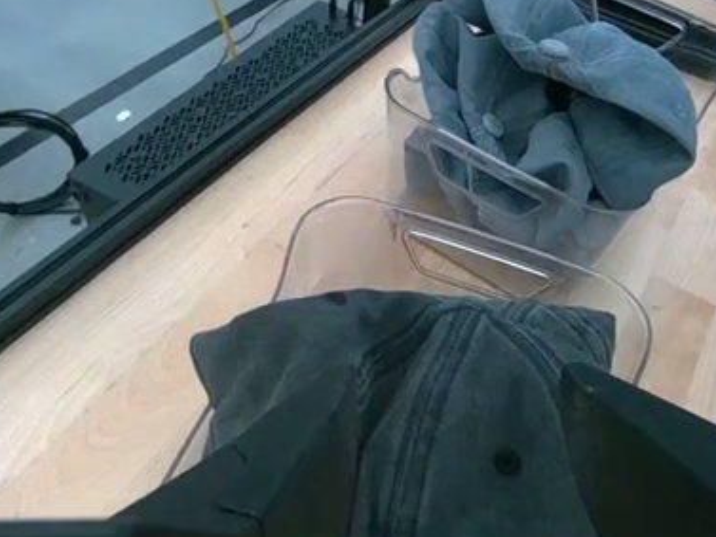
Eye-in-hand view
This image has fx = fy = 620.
### What's the front-to-back distance from the surface at x=466, y=232 to the surface at x=101, y=57, relative to the camera, in cm? No need to be exact.
162 cm

### What's the front-to-back distance from the surface at x=673, y=111 to the surface at x=329, y=73, relative to the camera, in cm? No need to be exact.
22 cm

### What's the front-to-back distance from the surface at x=42, y=384 to the surface at x=147, y=38, relative to the camera, in cm? No need to be exact.
176 cm

### I'd like the distance from the camera to the surface at x=266, y=222. (Unit: cm) No need to be exact.
43 cm

### Tell me the distance between the surface at x=673, y=111 and the surface at x=266, y=222. (Unit: cm) No need to be exact.
26 cm

